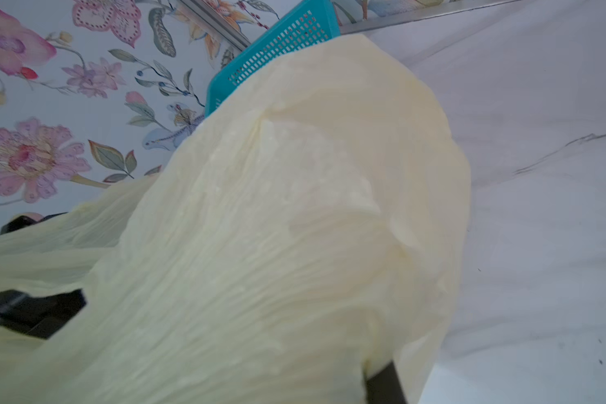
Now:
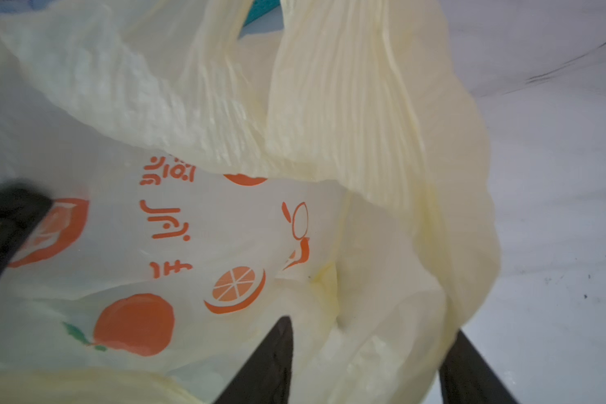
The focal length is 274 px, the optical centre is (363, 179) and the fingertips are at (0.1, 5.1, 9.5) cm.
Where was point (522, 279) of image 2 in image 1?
[540, 344]
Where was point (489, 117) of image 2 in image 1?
[488, 202]
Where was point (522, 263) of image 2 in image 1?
[537, 329]
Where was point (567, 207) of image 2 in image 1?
[566, 274]
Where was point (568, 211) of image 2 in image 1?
[568, 277]
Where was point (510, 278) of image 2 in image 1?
[528, 344]
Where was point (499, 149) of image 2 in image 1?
[500, 226]
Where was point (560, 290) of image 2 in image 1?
[575, 355]
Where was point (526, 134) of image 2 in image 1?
[521, 213]
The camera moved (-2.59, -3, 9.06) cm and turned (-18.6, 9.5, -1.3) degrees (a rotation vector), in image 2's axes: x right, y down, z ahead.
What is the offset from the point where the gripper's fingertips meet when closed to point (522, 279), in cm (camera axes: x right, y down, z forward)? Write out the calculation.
Match in image 1: (540, 344)
Lens distortion: small
Without the rotation = (540, 344) rotated by (18.6, -9.5, 1.3) degrees = (463, 234)
Parallax in x = 463 - 522 = -59 px
Pixels from centre = 463 - 363 = 100 px
Depth = (focal length * move right - pixels from centre * move ahead) / parallax = (274 * (-2.59) - 100 * 9.06) / (-59) = (-709.66 - 906) / (-59) = -1615.66 / (-59) = 27.4 cm
Right of the camera ~ 15.9 cm
Down from the camera ~ 9.4 cm
From the fingertips = (right, down, depth) - fingertips = (15.9, 9.4, 27.4) - (0.1, 5.1, 9.5) = (15.8, 4.3, 17.9) cm
If I closed now, would that point be between the fingertips? no
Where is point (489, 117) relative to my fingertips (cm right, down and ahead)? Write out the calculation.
Match in image 1: (488, 202)
Lens distortion: small
Without the rotation = (488, 202) rotated by (18.6, -9.5, 1.3) degrees = (439, 115)
Parallax in x = 439 - 489 = -50 px
Pixels from centre = 439 - 363 = 76 px
Depth = (focal length * move right - pixels from centre * move ahead) / parallax = (274 * (-2.59) - 76 * 9.06) / (-50) = (-709.66 - 688.56) / (-50) = -1398.22 / (-50) = 28.0 cm
Right of the camera ~ 12.9 cm
Down from the camera ~ -5.8 cm
From the fingertips = (right, down, depth) - fingertips = (12.9, -5.8, 28.0) - (0.1, 5.1, 9.5) = (12.8, -10.9, 18.5) cm
If I closed now, would that point be between the fingertips? no
